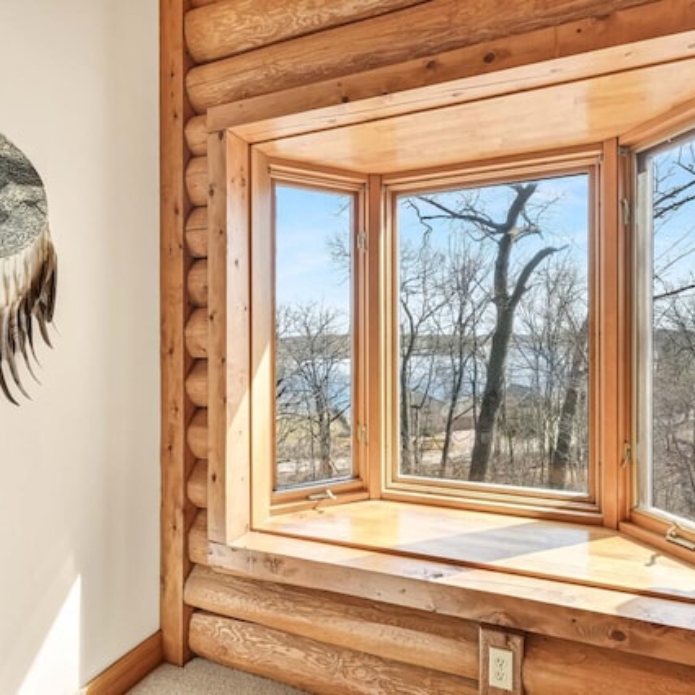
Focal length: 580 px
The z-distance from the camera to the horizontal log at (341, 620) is one hundred sixty centimetres.
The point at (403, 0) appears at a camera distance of one hundred fifty-three centimetres.
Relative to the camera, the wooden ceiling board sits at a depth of one hundred sixty-five centimetres.
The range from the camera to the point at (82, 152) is one hundred fifty-eight centimetres.
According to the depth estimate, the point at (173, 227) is one hundred seventy-nine centimetres from the camera.
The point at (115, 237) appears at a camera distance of one hundred sixty-seven centimetres.
